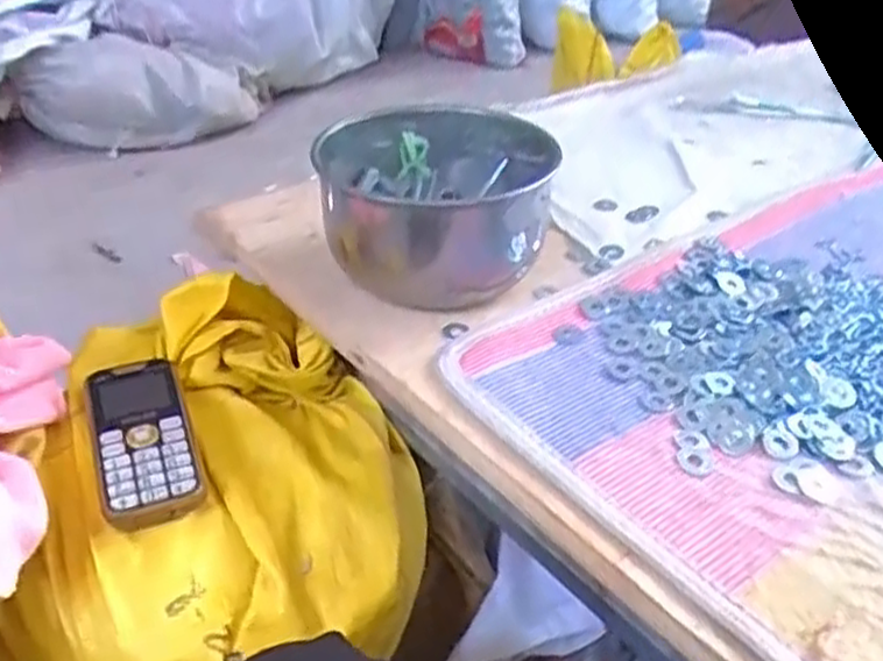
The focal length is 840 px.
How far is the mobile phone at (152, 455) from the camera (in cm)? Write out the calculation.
Edge pixels: (126, 365), (161, 523)
Real size across the line of sight ≈ 9.9 cm
Size in the image = √((161 − 126)² + (523 − 365)²) = 162 px
Distance = focal length × real size ÷ size in the image = 840 × 9.9 ÷ 162 = 51.3 cm
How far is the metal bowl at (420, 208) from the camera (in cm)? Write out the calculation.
Edge pixels: (310, 156), (561, 156)
Real size across the line of sight ≈ 18.2 cm
Size in the image = 561 − 310 = 251 px
Distance = focal length × real size ÷ size in the image = 840 × 18.2 ÷ 251 = 60.9 cm
